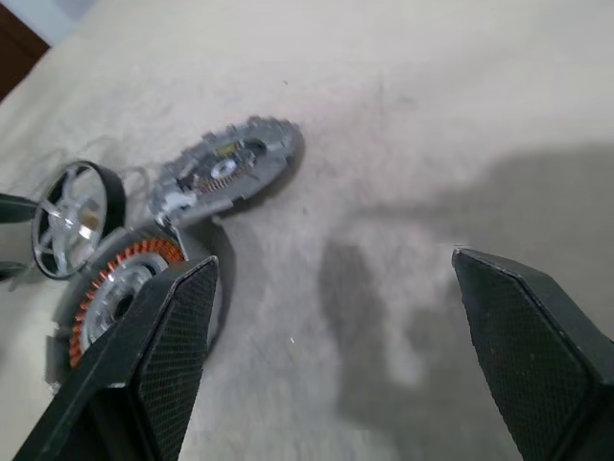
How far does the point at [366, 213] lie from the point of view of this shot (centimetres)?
From the lens, the point at [366, 213] is about 16.7 centimetres away.
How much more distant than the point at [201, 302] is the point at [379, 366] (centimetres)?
The point at [379, 366] is more remote from the camera than the point at [201, 302] by 4.2 centimetres.
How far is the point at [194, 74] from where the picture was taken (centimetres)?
The point at [194, 74] lies at roughly 32.7 centimetres from the camera.
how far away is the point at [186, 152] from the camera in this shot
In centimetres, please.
By my estimate, the point at [186, 152] is 24.3 centimetres from the camera.
